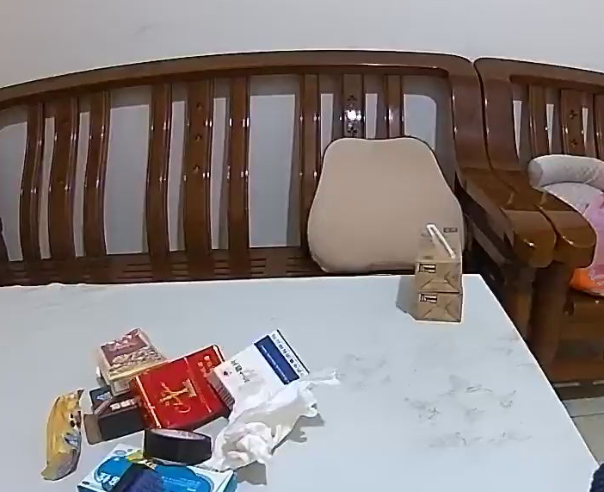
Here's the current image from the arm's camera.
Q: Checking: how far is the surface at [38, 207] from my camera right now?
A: Looks like 159.5 cm.
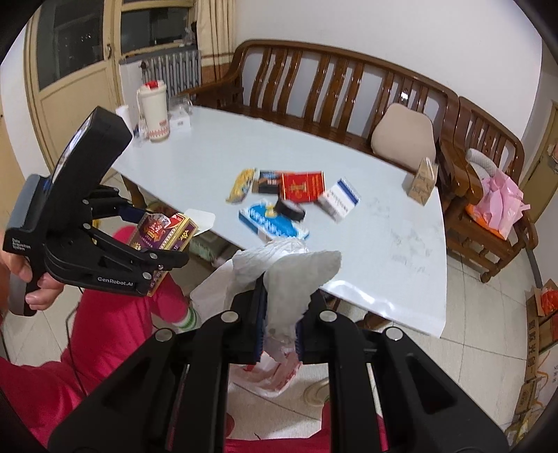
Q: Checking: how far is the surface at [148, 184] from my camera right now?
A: Looks like 42.8 cm.
